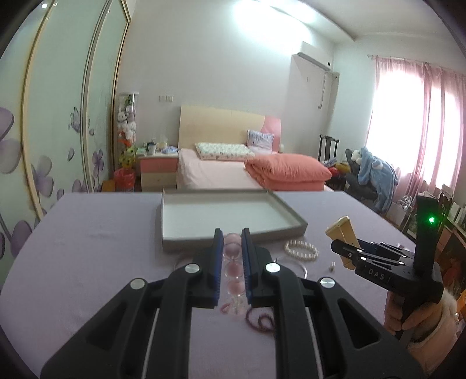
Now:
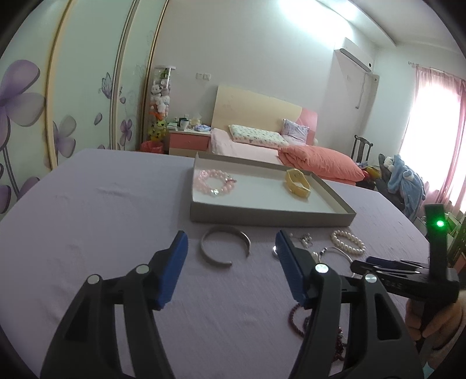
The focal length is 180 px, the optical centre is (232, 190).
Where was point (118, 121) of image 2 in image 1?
[89, 153]
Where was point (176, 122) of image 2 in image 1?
[144, 147]
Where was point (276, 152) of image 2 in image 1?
[242, 164]
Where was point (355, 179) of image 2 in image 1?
[323, 179]
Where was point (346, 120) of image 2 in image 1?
[310, 121]
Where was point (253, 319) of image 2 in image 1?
[219, 320]
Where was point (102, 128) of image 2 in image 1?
[75, 163]
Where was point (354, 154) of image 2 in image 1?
[321, 152]
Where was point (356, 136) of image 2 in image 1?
[321, 136]
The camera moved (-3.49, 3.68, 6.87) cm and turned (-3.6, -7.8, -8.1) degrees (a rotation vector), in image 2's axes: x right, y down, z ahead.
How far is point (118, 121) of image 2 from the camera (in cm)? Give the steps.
Match in image 1: (89, 153)
Lens distortion: too large to triangulate
Depth by eye ≈ 123.9 cm
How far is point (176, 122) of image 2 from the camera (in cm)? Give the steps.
Match in image 1: (144, 147)
Lens distortion: too large to triangulate
Depth by eye ≈ 197.0 cm
